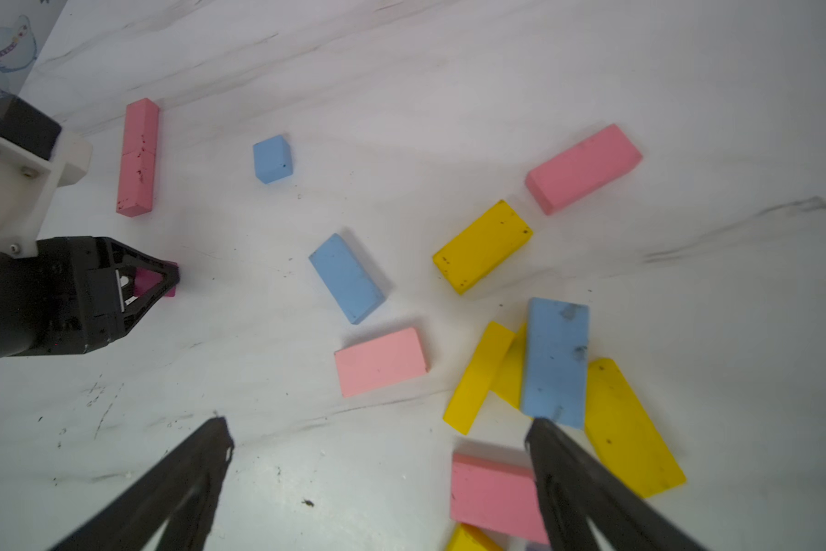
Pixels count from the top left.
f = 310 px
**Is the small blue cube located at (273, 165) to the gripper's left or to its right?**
Left

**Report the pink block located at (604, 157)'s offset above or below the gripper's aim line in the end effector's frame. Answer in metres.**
0.057 metres up

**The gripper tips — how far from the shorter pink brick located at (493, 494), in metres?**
0.124 metres

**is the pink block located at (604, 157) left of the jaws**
No

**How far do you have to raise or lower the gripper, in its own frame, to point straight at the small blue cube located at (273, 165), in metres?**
0.040 metres up

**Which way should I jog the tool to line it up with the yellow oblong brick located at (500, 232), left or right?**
Right

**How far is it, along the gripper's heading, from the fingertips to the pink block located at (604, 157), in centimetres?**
14.5 centimetres

